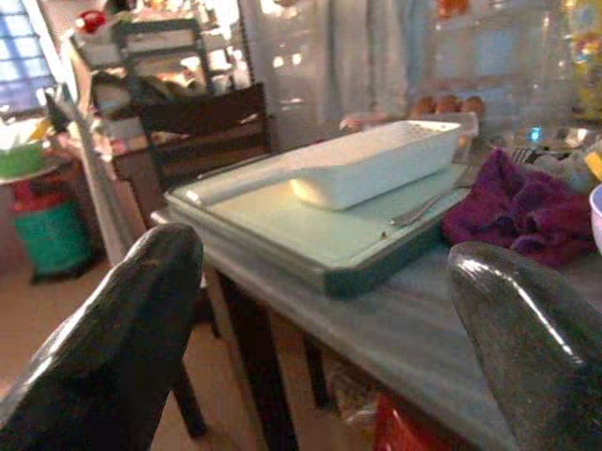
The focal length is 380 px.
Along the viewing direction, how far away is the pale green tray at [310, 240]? 13.2 in.
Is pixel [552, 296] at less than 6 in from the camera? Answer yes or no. Yes.
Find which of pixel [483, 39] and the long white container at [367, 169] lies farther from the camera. Pixel [483, 39].
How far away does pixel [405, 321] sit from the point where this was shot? 10.0 in.
